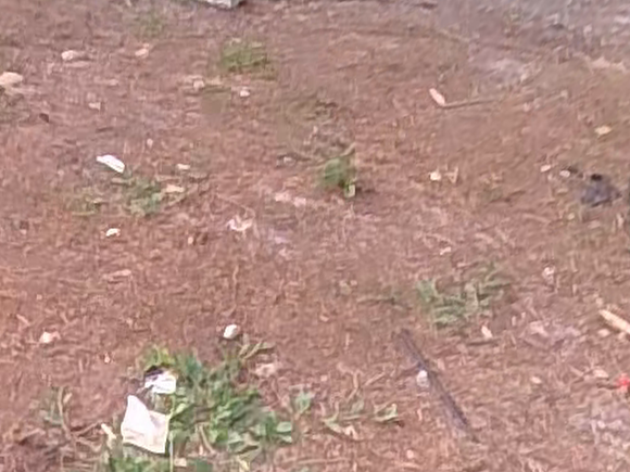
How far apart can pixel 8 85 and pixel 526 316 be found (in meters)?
0.996

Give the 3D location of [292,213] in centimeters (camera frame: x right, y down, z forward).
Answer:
(-3.2, -3.1, 118.5)

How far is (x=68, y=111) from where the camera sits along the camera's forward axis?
143.9 centimetres

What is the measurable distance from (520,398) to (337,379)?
0.195 metres

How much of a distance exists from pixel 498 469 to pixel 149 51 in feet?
3.935

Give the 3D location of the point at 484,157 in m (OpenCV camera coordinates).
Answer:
(0.268, -0.124, 1.423)

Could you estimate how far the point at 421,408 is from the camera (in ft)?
2.903

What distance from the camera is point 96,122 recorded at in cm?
140.5

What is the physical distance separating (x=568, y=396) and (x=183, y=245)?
48.1 cm

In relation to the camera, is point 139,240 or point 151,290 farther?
point 139,240

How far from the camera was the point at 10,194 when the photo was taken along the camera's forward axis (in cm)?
115.5

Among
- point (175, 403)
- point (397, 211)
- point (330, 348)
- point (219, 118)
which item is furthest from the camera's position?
point (219, 118)

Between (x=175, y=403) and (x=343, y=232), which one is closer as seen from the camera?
(x=175, y=403)

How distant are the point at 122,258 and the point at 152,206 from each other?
0.481ft

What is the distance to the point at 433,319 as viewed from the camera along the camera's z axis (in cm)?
102.7

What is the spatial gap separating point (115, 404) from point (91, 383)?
40mm

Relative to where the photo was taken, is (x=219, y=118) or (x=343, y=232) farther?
(x=219, y=118)

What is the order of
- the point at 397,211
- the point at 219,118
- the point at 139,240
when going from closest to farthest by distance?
the point at 139,240 → the point at 397,211 → the point at 219,118

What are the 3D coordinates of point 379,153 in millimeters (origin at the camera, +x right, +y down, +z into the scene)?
(99, -130, 1384)

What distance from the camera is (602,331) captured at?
3.508 feet

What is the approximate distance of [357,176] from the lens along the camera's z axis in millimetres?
1280

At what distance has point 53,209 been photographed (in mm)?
1130

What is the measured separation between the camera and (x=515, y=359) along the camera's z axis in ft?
3.248
